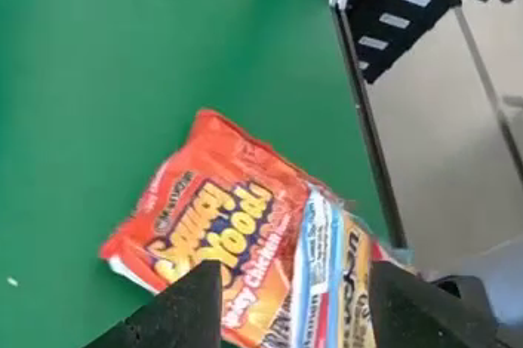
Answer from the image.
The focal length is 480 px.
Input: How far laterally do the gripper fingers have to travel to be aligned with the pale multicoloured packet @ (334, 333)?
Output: 1.1 inches to the right.
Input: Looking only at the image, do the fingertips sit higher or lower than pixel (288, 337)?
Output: Higher.
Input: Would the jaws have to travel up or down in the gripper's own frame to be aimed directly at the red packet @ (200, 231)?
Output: Down.
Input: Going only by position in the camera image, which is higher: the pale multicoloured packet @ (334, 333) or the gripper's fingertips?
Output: The gripper's fingertips.
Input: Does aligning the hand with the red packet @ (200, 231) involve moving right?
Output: No.
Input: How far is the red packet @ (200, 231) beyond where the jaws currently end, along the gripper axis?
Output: About 5.5 inches.
